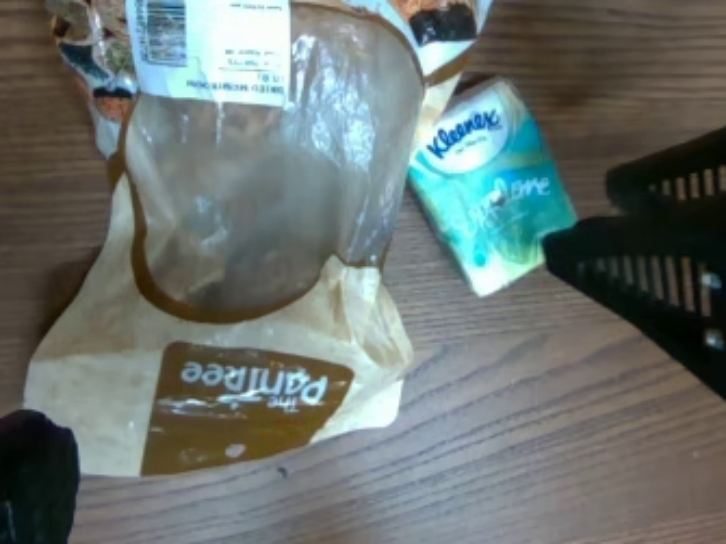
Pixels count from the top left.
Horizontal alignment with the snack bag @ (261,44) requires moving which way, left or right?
Left.
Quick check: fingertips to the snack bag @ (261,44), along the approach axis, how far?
148 mm.
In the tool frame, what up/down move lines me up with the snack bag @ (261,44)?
21 mm up.
